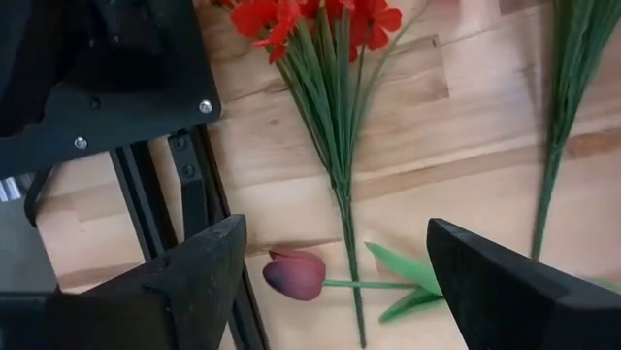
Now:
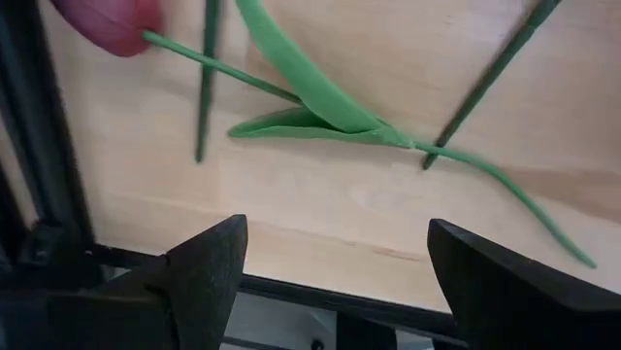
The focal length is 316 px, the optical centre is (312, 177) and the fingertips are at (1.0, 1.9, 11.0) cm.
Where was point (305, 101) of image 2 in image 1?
[426, 286]
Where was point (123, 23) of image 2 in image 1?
[313, 286]
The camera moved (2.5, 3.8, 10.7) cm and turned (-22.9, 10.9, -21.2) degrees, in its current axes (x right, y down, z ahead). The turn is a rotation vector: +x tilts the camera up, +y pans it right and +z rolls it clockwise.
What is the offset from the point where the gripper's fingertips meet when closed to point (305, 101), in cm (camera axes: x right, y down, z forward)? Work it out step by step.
In image 1: (426, 286)
Lens distortion: small
With the camera's turn undone = (426, 286) rotated by (22.9, -10.9, 21.2) degrees = (337, 176)
Shift in y = 176 - 101 = 75 px
Pixels from centre = 176 - 177 = -1 px
Depth = (focal length * move down - pixels from centre * move ahead) / shift = (316 * 3.8 - (-1) * 10.7) / 75 = (1200.8 - (-10.7)) / 75 = 1211.5 / 75 = 16.2 cm
Right of the camera = (x - centre x) * depth / focal length = (305 - 312) * 16.2 / 316 = -0.4 cm
Down from the camera = (y - centre y) * depth / focal length = (101 - 177) * 16.2 / 316 = -3.9 cm
Offset = (right, down, depth) - fingertips = (-0.4, -3.9, 16.2) - (1.0, 1.9, 11.0) = (-1.4, -5.8, 5.2) cm
Would the fingertips close on that exact spot? no
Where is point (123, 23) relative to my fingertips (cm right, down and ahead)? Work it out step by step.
In image 1: (313, 286)
Lens distortion: small
With the camera's turn undone = (313, 286) rotated by (22.9, -10.9, 21.2) degrees = (238, 141)
Shift in y = 141 - 23 = 118 px
Pixels from centre = 141 - 177 = -36 px
Depth = (focal length * move down - pixels from centre * move ahead) / shift = (316 * 3.8 - (-36) * 10.7) / 118 = (1200.8 - (-385.2)) / 118 = 1586 / 118 = 13.4 cm
Right of the camera = (x - centre x) * depth / focal length = (123 - 312) * 13.4 / 316 = -8.0 cm
Down from the camera = (y - centre y) * depth / focal length = (23 - 177) * 13.4 / 316 = -6.5 cm
Offset = (right, down, depth) - fingertips = (-8.0, -6.5, 13.4) - (1.0, 1.9, 11.0) = (-9.0, -8.4, 2.4) cm
Would the fingertips close on that exact spot? no
